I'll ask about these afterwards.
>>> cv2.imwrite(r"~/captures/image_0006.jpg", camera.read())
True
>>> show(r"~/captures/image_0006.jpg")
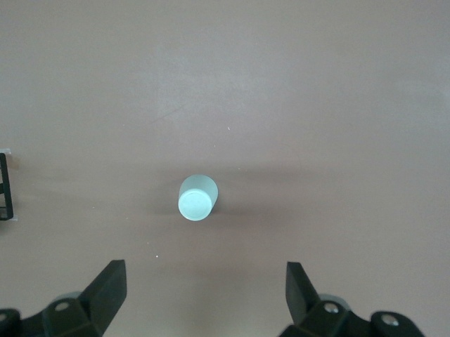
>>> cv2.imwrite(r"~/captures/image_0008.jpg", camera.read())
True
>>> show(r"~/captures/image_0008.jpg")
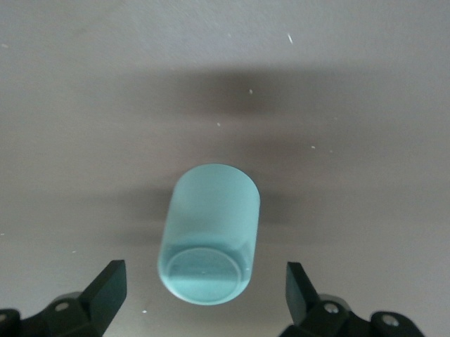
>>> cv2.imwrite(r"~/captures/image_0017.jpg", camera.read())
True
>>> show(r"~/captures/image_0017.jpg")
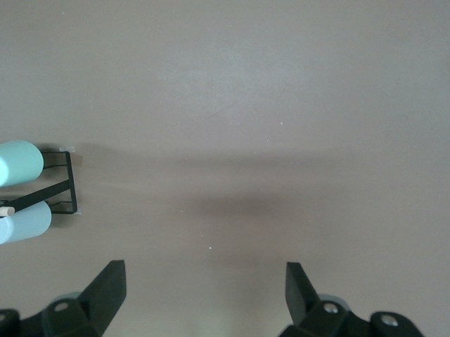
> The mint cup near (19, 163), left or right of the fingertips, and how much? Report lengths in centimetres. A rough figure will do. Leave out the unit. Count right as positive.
-31
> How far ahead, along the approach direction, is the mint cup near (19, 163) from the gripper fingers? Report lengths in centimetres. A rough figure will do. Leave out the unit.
26
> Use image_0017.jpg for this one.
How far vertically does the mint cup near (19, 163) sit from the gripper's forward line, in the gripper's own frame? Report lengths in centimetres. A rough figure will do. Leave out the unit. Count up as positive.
+4
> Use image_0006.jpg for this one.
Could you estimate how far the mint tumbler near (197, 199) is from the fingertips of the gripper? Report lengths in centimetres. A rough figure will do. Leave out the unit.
29
